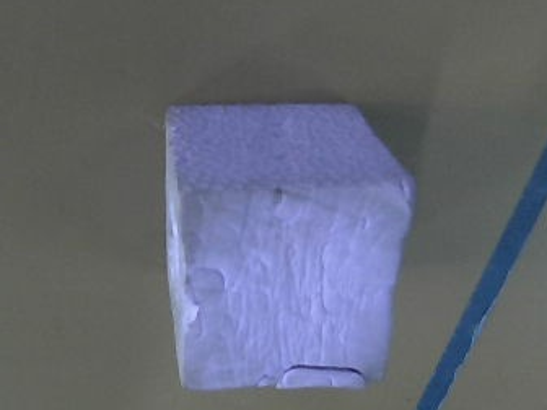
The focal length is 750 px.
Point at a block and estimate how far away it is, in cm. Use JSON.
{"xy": [284, 246], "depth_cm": 18.4}
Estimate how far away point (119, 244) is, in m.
0.25
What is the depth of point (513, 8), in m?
0.22
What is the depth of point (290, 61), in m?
0.22
